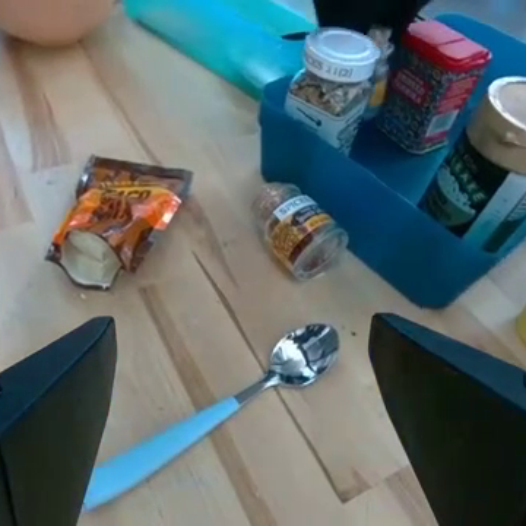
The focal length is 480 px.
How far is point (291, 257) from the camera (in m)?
0.290
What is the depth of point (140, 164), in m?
0.362
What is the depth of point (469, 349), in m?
0.084
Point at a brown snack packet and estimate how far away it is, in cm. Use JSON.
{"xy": [129, 192], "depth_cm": 32.8}
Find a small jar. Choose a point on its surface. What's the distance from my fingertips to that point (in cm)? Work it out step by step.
Where the fingertips would meet: pixel (256, 340), depth ≈ 10.9 cm
Small jar: pixel (304, 235), depth ≈ 28.2 cm
Ahead = object depth − fingertip depth = 28.2 − 10.9 = 17.3 cm
Right of the fingertips ≈ 4.5 cm
Down from the fingertips ≈ -3.2 cm
Distance = √(ahead² + right² + down²) = √(17.3² + 4.5² + (-3.2)²) = 18.2 cm
